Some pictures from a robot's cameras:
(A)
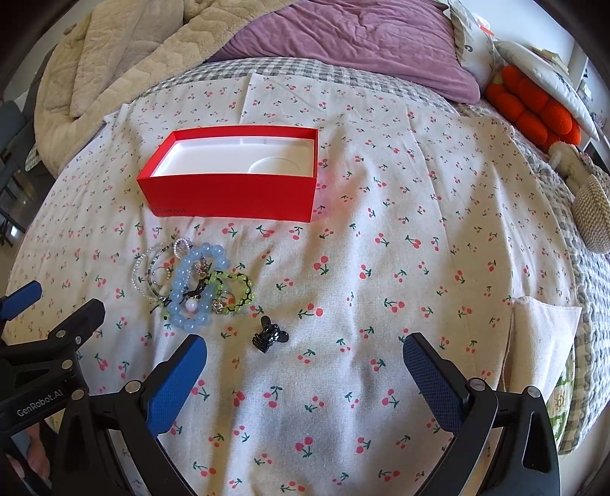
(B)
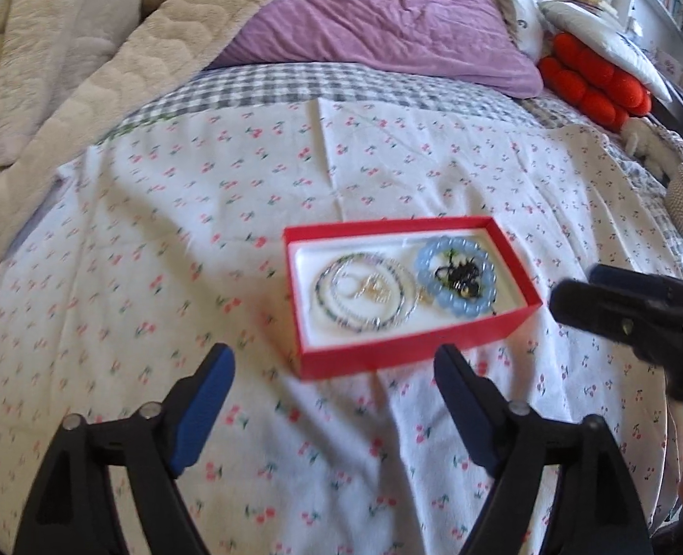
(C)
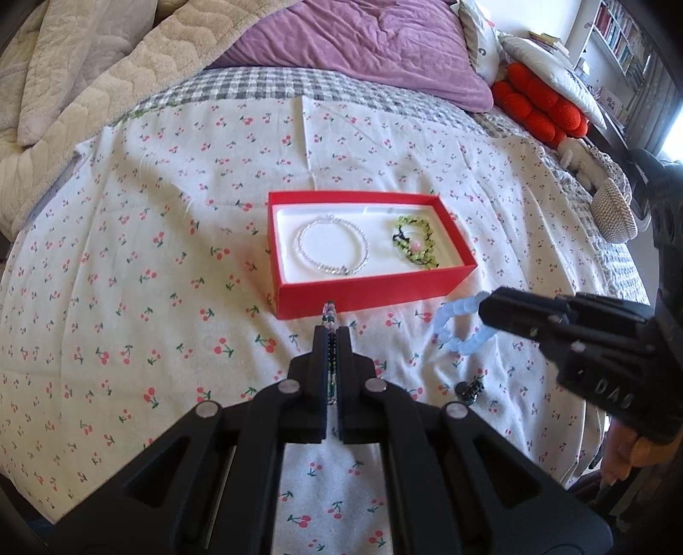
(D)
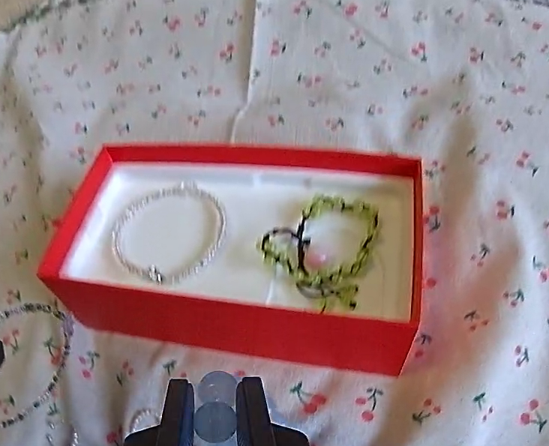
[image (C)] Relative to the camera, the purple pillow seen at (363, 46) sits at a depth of 45.2 cm.
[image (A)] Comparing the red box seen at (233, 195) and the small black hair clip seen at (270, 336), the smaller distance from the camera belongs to the small black hair clip.
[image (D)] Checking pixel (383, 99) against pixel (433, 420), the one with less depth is pixel (433, 420).
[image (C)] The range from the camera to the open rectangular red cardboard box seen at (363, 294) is 20.3 cm.
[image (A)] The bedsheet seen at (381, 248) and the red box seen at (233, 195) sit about 15.0 cm from each other.
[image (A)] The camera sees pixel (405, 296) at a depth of 19.8 cm.
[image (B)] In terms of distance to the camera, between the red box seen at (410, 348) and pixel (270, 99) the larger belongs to pixel (270, 99).
